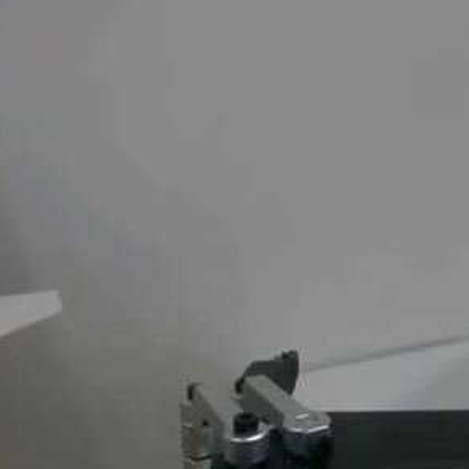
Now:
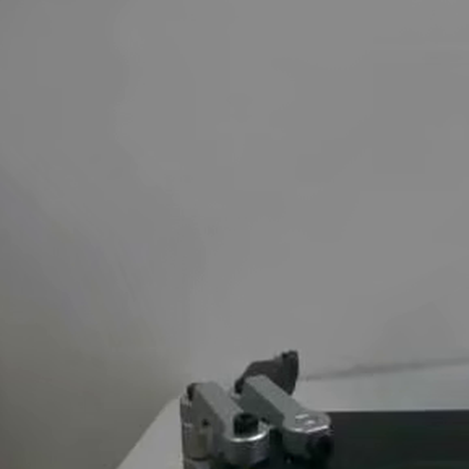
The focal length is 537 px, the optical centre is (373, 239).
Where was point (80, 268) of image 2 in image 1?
[138, 269]
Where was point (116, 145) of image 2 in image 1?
[159, 145]
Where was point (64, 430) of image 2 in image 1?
[139, 427]
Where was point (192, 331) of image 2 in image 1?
[250, 321]
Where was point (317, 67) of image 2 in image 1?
[347, 44]
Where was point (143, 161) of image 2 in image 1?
[187, 158]
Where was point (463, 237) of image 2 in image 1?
out of view
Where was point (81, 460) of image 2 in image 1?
[158, 453]
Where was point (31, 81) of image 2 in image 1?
[73, 92]
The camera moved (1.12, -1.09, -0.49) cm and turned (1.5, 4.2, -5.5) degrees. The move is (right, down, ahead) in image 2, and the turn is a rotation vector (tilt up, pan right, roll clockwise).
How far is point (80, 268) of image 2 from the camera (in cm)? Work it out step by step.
Same point in image 1: (138, 269)
Lens distortion: small
Without the rotation = (138, 269) rotated by (-1.5, -4.2, 5.5) degrees = (87, 259)
Parallax in y = 259 − 268 = -9 px, too small to triangulate
Estimated depth ≈ 67.7 cm
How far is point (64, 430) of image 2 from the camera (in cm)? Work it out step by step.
Same point in image 1: (139, 427)
Lens distortion: small
Without the rotation = (139, 427) rotated by (-1.5, -4.2, 5.5) degrees = (69, 424)
Parallax in y = 424 − 430 = -6 px, too small to triangulate
Estimated depth ≈ 71.9 cm
